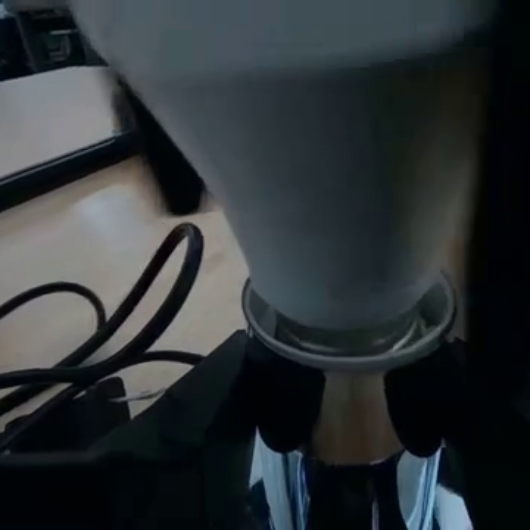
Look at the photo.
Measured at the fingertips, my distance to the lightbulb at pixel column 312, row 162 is 0.066 m.
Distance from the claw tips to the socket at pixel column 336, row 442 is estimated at 0.026 m.
